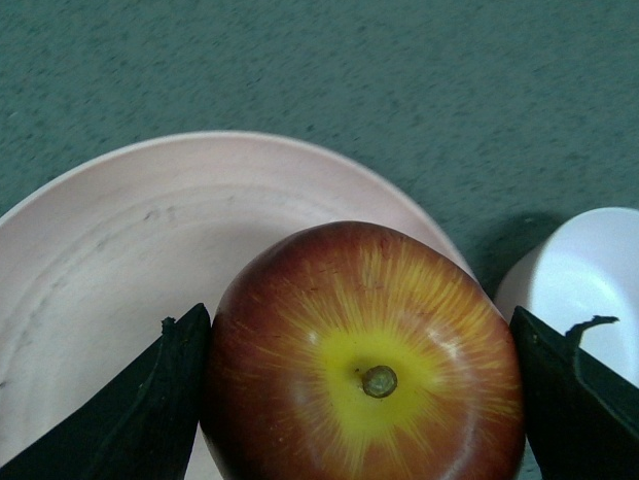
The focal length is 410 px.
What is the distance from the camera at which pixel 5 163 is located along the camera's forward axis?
183 mm

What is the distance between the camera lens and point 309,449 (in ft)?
0.240

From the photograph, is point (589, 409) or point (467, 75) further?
point (467, 75)

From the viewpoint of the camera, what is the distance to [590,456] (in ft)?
0.233

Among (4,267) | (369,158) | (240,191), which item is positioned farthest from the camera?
(369,158)

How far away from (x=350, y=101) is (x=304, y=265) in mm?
173

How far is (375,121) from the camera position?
9.30 inches

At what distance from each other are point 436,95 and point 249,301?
0.703 ft

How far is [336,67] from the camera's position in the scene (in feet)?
0.797

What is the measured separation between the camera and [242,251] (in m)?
0.191

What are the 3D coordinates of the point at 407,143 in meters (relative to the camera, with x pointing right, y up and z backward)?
(0.051, 0.055, -0.236)

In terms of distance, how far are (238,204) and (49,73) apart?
0.381ft

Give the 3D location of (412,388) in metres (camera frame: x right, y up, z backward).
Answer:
(0.018, -0.029, -0.079)

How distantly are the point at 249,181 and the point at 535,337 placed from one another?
136mm

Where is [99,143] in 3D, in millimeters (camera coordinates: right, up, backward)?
(-105, 46, -196)

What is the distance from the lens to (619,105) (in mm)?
289

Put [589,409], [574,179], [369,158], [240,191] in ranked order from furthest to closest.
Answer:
[574,179], [369,158], [240,191], [589,409]

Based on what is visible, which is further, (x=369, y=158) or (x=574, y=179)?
(x=574, y=179)

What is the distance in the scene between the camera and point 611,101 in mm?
289

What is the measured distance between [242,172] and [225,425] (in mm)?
127

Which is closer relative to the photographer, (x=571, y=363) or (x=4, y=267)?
(x=571, y=363)

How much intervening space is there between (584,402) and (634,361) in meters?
0.199

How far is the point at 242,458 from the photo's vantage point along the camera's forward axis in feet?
0.249
